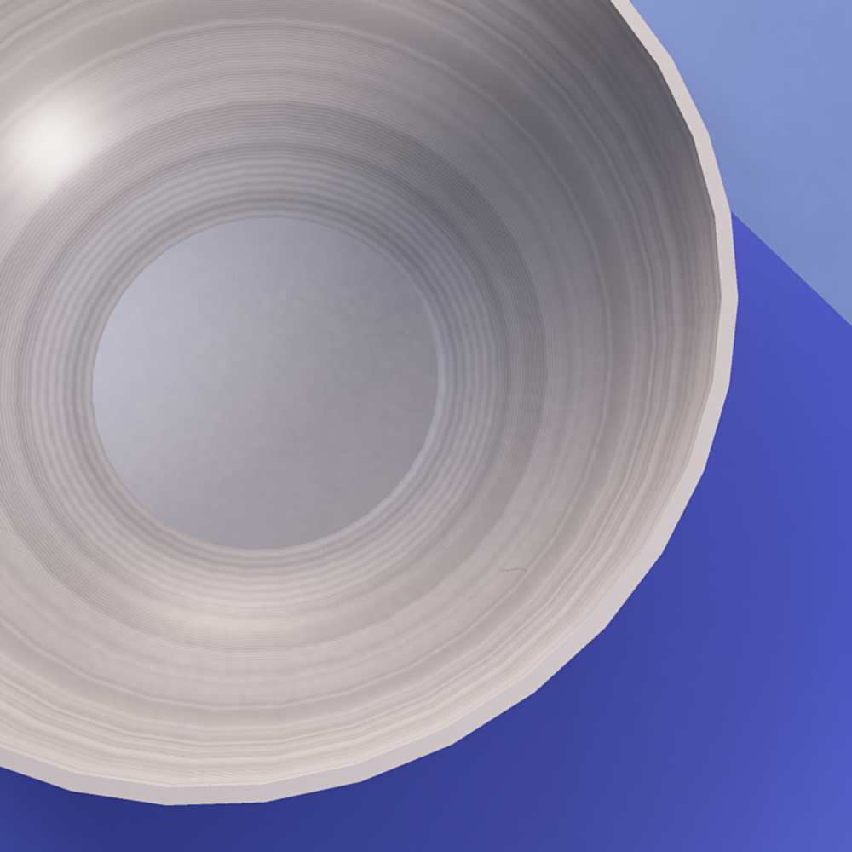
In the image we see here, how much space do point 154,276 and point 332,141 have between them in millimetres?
52

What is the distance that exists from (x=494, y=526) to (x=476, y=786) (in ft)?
0.185

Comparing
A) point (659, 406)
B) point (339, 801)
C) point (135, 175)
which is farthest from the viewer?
point (135, 175)

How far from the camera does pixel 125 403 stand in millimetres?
367

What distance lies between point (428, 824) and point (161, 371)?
0.118 metres

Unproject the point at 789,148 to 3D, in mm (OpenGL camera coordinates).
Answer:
(166, 126, -731)

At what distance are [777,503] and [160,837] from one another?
0.154 metres

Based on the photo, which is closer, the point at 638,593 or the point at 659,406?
the point at 659,406

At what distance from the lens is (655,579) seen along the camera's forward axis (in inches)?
14.02

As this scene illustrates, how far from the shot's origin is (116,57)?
1.192 feet

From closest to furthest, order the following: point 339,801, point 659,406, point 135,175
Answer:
point 659,406
point 339,801
point 135,175

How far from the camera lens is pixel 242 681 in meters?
0.331

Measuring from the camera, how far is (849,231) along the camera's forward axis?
28.34 inches

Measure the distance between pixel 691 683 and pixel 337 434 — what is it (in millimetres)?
96

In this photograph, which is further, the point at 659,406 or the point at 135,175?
the point at 135,175

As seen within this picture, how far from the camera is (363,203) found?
37.6 centimetres

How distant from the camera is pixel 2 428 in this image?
1.176 feet

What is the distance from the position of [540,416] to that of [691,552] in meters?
0.046

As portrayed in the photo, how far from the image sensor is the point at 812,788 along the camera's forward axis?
1.126 ft

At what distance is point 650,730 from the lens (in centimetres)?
34.8

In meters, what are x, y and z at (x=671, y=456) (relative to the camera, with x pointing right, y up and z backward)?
(0.046, -0.006, -0.304)

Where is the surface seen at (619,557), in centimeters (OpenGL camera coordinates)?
(3.6, -2.5, -30.0)
